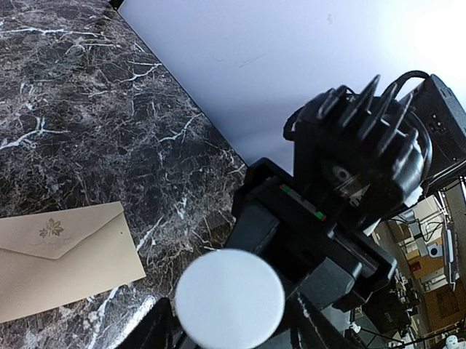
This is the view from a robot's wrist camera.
Distance from the fingertips to the envelope located at x=62, y=257: 238mm.
The image puts the small white cap located at x=230, y=294 at a depth of 56mm.
In the gripper frame, the vertical correction needed to align with the small white cap located at x=230, y=294 is 38mm up.
